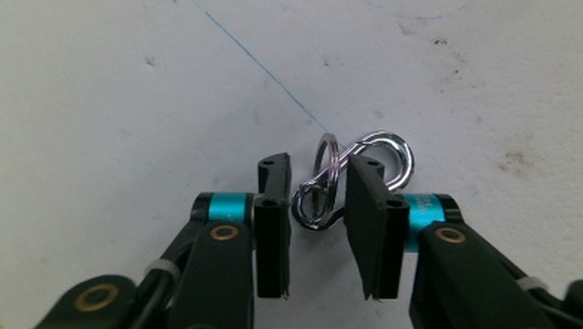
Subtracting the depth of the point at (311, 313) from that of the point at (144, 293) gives -5 cm.
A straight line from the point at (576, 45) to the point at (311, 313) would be 15 cm long.
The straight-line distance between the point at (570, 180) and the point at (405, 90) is 7 cm.
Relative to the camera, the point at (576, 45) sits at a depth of 13 cm.
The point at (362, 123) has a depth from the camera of 13 cm.
